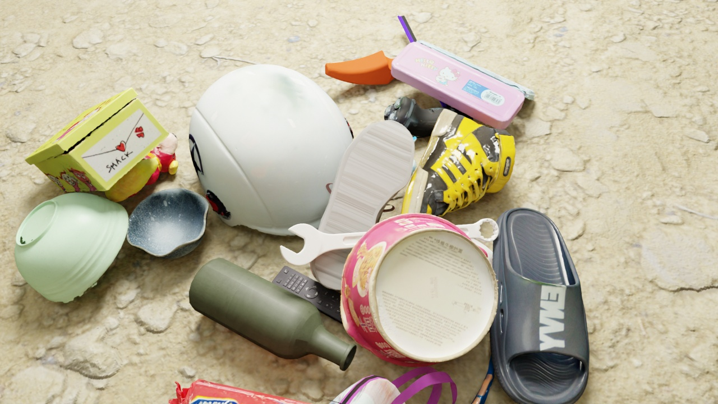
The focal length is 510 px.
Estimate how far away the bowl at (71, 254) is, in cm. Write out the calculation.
Edges: (15, 239), (125, 239)
Real size across the line of sight: about 14.2 cm
Size in the image = 125 - 15 = 110 px
Distance from the camera = focal length * real size / size in the image = 510 * 14.2 / 110 = 65.8 cm
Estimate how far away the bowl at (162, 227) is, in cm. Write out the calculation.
Edges: (128, 223), (206, 223)
Real size across the line of sight: about 10.6 cm
Size in the image = 206 - 128 = 78 px
Distance from the camera = focal length * real size / size in the image = 510 * 10.6 / 78 = 69.3 cm
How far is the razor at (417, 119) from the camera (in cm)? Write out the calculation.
Edges: (385, 109), (435, 124)
Real size across the line of sight: about 8.1 cm
Size in the image = sqrt((435 - 385)^2 + (124 - 109)^2) = 52 px
Distance from the camera = focal length * real size / size in the image = 510 * 8.1 / 52 = 79.4 cm
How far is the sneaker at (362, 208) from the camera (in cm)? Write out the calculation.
Edges: (405, 127), (312, 273)
Real size across the line of sight: about 22.6 cm
Size in the image = sqrt((405 - 312)^2 + (273 - 127)^2) = 173 px
Distance from the camera = focal length * real size / size in the image = 510 * 22.6 / 173 = 66.6 cm
